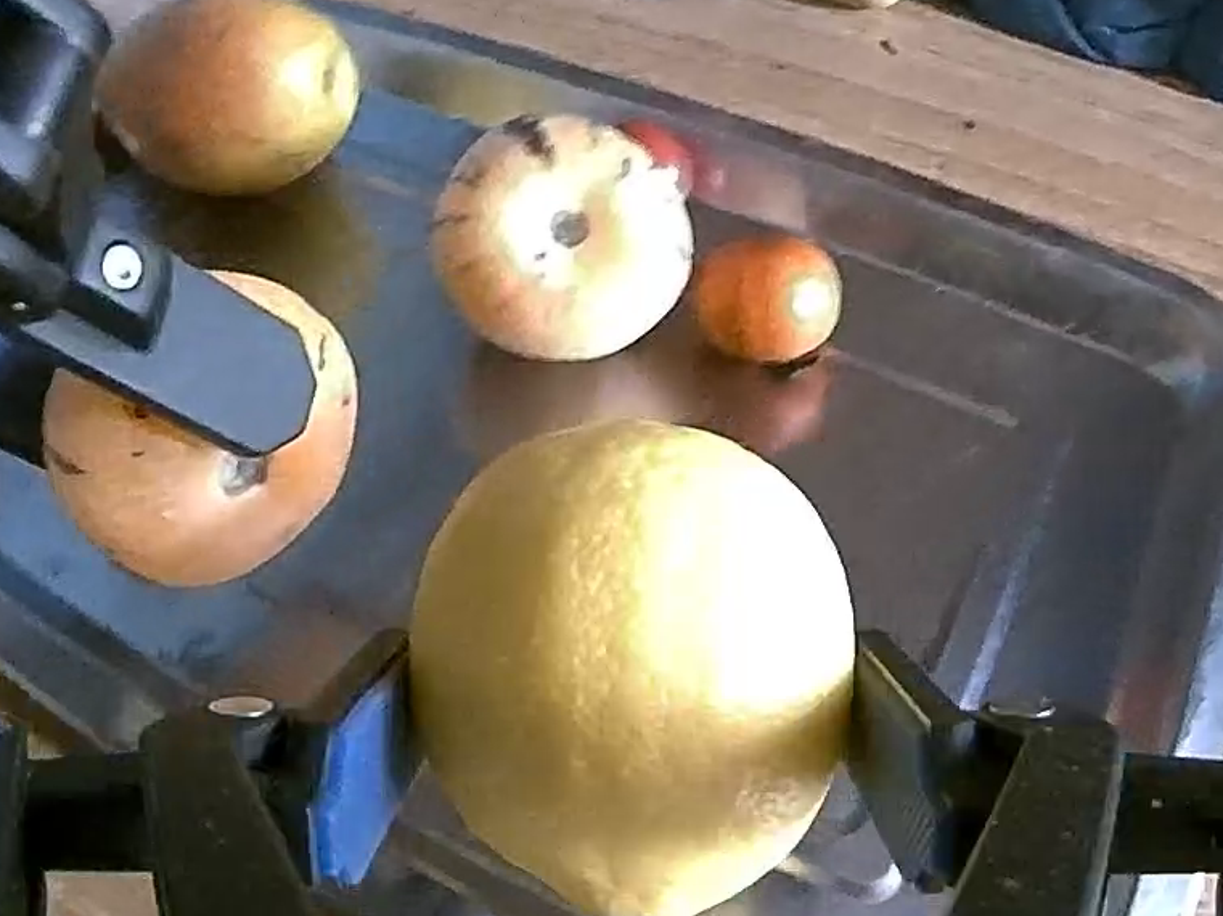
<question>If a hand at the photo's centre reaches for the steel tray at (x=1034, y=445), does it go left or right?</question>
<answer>Right</answer>
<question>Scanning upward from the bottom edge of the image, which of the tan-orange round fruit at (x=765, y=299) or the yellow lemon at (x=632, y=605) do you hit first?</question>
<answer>The yellow lemon</answer>
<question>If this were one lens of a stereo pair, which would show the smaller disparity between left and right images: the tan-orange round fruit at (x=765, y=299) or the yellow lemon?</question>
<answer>The tan-orange round fruit</answer>
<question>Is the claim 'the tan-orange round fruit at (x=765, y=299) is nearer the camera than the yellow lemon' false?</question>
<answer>Yes</answer>
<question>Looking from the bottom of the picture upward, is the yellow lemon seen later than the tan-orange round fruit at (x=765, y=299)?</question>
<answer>No</answer>
